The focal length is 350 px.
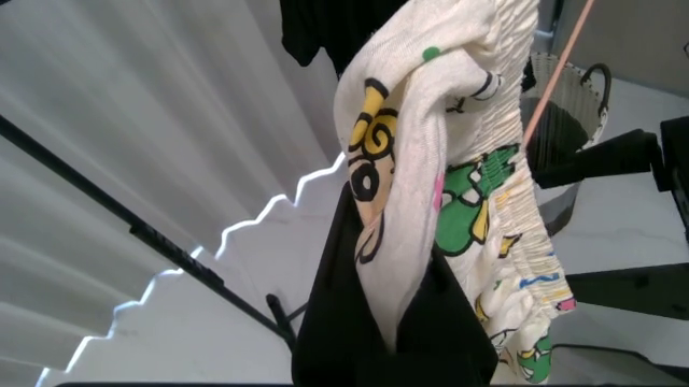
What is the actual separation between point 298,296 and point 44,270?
0.923 meters

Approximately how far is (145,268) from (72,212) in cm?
41.4

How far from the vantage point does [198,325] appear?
4.424 feet

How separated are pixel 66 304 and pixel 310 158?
1.132 meters

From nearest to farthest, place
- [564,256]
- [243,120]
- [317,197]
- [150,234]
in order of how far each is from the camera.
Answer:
[150,234], [564,256], [243,120], [317,197]

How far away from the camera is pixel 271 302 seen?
1.292 meters

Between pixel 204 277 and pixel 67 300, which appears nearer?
pixel 204 277

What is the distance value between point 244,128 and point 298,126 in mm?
239

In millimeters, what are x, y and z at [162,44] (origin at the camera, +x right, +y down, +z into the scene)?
(-540, -457, 1035)

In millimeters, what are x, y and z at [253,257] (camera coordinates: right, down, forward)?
(-376, 258, 1479)

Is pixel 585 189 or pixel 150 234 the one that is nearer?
pixel 150 234

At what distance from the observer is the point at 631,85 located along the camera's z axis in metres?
1.431

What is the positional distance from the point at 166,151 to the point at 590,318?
145.6 centimetres

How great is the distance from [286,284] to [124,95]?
85.1 centimetres

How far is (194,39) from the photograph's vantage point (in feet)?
3.513

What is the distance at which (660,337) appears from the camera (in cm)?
92.0

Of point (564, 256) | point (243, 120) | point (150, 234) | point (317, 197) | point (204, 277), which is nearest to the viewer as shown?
point (150, 234)

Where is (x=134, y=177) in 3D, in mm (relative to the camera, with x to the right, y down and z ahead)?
(-732, -66, 1219)

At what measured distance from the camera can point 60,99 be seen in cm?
97.7

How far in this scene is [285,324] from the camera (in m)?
1.229

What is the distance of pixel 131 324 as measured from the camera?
143.6cm

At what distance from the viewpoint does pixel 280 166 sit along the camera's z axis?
1.566 metres

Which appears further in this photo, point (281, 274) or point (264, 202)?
point (264, 202)
